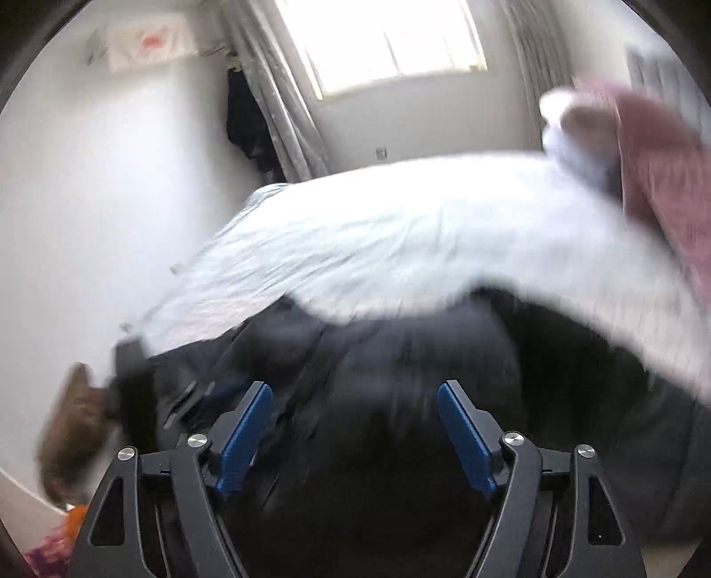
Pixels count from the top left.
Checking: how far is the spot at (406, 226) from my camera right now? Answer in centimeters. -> 67.4 cm.
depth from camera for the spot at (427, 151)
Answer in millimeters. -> 1908 mm.
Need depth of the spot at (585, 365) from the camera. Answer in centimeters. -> 20.9 cm.
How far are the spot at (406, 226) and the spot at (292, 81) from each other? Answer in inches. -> 72.6 in.
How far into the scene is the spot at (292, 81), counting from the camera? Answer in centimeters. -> 152.1 cm.
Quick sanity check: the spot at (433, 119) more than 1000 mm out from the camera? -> Yes.
